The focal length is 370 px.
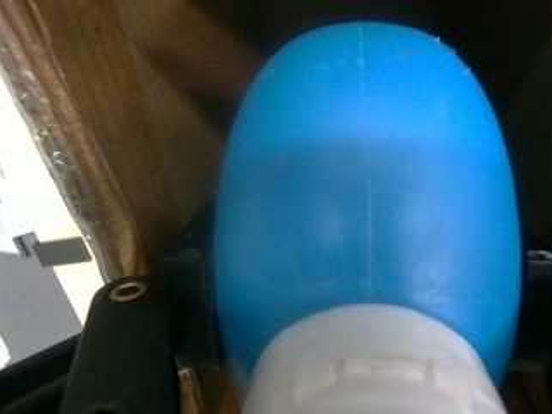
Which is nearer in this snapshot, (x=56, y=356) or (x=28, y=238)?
(x=56, y=356)

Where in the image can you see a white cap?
[373, 370]

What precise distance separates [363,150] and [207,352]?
54mm

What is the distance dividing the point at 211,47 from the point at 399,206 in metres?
0.088

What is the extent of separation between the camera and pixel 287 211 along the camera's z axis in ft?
0.228

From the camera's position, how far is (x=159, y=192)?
7.6cm

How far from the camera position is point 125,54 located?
76 millimetres

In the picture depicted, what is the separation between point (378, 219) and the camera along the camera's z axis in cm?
6.5

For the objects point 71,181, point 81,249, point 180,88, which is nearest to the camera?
point 71,181

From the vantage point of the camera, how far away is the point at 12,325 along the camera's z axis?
49.38 inches

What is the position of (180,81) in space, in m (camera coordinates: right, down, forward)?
(-0.025, -0.033, 0.100)

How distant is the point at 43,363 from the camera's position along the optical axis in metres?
0.071

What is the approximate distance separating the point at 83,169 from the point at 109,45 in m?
0.025

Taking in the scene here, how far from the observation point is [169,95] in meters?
0.093

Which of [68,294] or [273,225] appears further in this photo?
[68,294]

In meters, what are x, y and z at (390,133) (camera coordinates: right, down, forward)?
(0.021, -0.013, 0.067)

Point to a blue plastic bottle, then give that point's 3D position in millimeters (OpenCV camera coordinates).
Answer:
(366, 171), at (16, -6, 66)

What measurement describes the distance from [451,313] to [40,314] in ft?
4.665

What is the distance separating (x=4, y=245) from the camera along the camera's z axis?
1.098 metres
